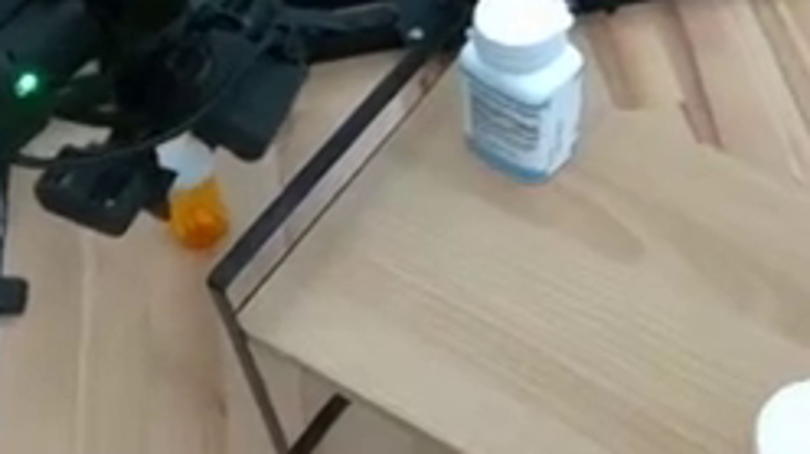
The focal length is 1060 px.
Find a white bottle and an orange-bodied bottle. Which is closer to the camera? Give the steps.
White bottle: at (520, 63), depth ~ 44.8 cm
Orange-bodied bottle: at (200, 227), depth ~ 69.0 cm
Comparison: 44.8 < 69.0
Answer: white bottle
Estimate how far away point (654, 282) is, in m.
0.463
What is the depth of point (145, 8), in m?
0.502
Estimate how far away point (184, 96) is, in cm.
54.7
